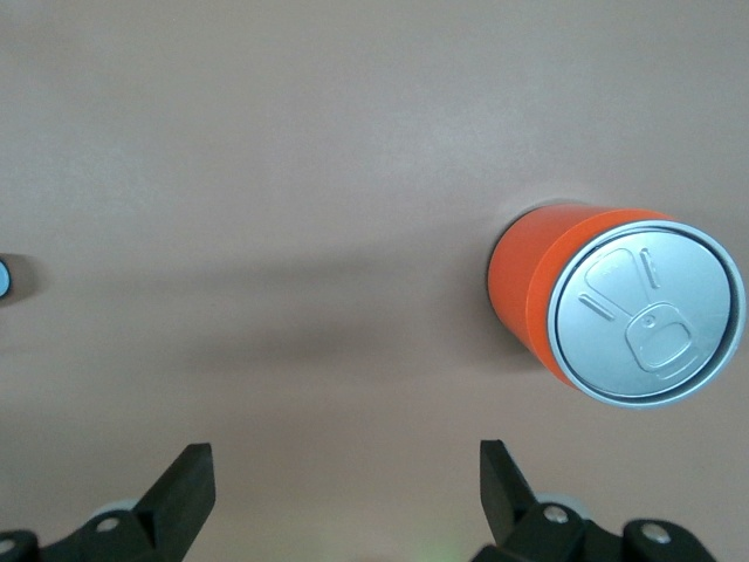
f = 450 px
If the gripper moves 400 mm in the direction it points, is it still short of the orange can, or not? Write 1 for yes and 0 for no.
0

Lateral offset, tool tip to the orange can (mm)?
right by 221 mm

